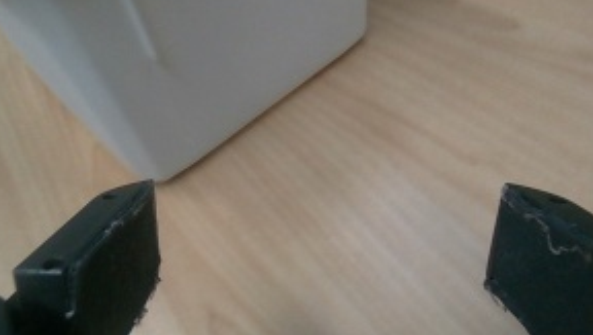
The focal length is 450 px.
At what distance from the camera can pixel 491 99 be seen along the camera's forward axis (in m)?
0.223

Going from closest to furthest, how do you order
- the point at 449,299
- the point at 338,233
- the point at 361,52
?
the point at 449,299, the point at 338,233, the point at 361,52

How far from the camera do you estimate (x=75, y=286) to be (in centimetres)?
6.3

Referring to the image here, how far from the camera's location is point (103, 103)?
0.555 feet

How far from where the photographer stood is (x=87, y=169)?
0.233m

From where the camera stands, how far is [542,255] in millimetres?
82

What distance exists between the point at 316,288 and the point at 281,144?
80mm

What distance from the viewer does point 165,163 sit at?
0.203 meters

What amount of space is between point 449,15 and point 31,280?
0.269 metres

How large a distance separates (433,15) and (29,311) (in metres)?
0.269

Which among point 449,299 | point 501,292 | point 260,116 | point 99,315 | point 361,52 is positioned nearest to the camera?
point 99,315

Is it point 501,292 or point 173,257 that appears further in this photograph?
point 173,257

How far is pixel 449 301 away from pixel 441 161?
67 millimetres

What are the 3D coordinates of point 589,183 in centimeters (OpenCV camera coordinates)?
(11.9, 0.7, 18.5)

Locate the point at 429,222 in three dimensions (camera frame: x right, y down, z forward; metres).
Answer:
(0.054, 0.023, 0.183)

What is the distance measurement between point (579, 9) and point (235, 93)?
0.199m

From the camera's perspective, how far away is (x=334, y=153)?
8.47 inches

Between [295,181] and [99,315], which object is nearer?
[99,315]

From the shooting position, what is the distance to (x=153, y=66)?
6.76 inches

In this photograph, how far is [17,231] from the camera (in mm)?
212

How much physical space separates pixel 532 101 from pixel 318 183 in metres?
0.110

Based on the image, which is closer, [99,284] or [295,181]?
[99,284]

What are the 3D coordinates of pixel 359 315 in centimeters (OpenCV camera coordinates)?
(2.3, 5.4, 16.2)
